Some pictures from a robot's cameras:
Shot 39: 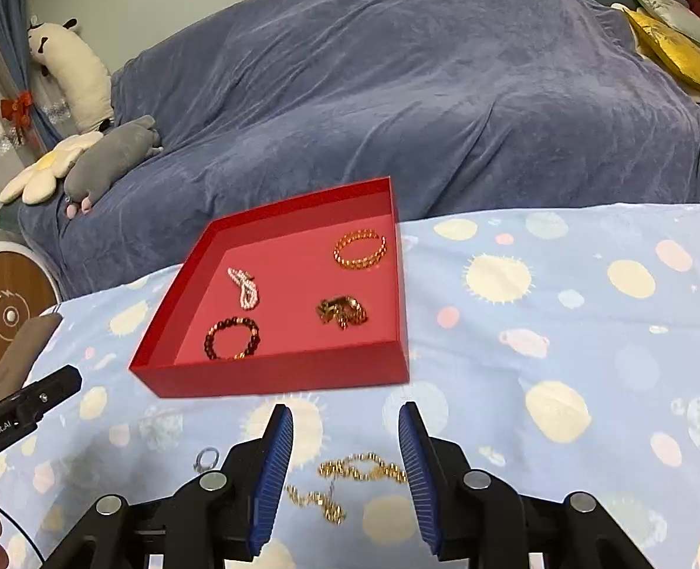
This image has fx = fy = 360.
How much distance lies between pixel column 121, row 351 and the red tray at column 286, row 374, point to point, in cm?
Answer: 26.0 centimetres
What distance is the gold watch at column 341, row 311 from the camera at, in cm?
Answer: 31.6 centimetres
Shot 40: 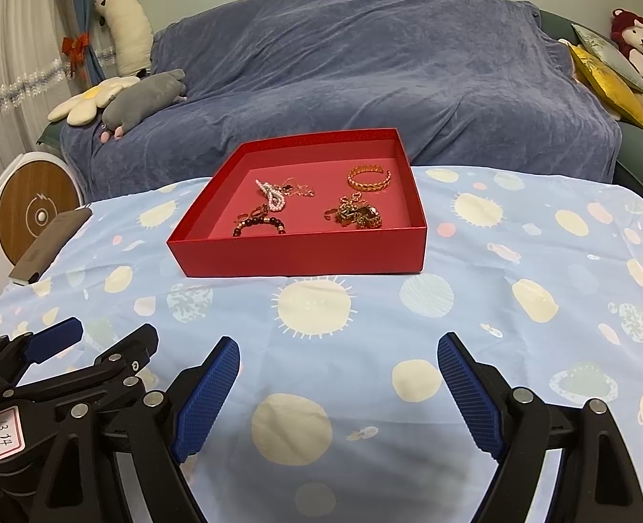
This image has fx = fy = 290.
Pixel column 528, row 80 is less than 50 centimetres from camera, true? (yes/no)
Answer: no
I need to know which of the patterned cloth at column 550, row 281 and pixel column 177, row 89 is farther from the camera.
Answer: pixel column 177, row 89
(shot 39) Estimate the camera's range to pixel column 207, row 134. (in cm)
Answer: 112.3 centimetres
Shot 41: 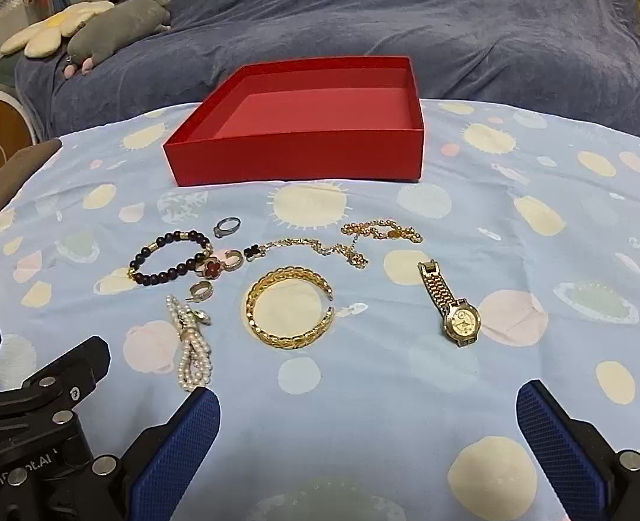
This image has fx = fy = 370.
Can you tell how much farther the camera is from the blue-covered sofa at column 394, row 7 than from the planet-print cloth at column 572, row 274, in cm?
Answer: 71.2 centimetres
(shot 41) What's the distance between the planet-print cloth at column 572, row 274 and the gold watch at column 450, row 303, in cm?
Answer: 10.6 centimetres
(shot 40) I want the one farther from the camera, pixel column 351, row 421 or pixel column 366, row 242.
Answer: pixel column 366, row 242
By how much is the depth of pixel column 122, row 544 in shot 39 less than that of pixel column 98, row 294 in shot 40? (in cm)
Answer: 23.7 centimetres
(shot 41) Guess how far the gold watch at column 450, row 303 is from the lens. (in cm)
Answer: 22.0 centimetres
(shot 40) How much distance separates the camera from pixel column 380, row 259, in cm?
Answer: 24.3 centimetres
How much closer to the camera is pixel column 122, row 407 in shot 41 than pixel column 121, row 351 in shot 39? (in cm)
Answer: 18.3 centimetres
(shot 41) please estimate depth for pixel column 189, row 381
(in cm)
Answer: 19.8 centimetres
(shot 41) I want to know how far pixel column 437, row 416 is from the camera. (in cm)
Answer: 17.1 centimetres
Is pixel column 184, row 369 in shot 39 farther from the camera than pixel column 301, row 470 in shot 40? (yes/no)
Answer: yes
